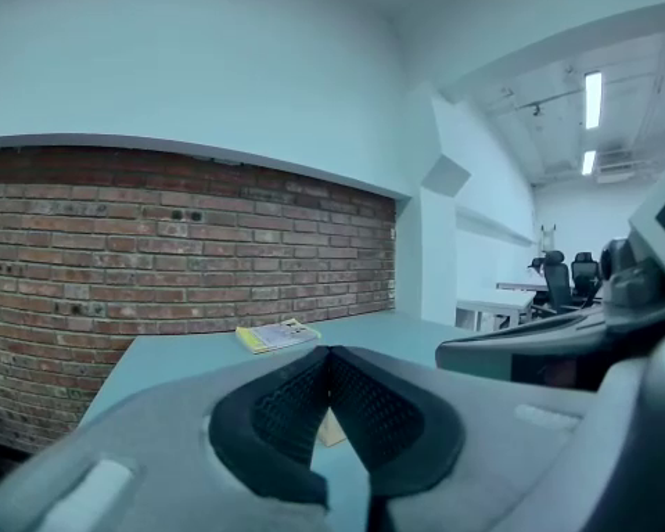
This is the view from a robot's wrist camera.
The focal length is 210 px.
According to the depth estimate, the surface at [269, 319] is 854 millimeters from the camera.
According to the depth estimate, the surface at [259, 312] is 832 millimeters from the camera.
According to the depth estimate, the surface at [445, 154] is 958 millimeters from the camera.
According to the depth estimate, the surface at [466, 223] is 1873 millimeters from the camera.
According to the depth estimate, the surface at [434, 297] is 1163 millimeters from the camera.
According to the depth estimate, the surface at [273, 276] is 858 millimeters from the camera.
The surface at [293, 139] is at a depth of 727 millimeters.
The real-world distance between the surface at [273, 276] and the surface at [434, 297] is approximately 908 millimeters.
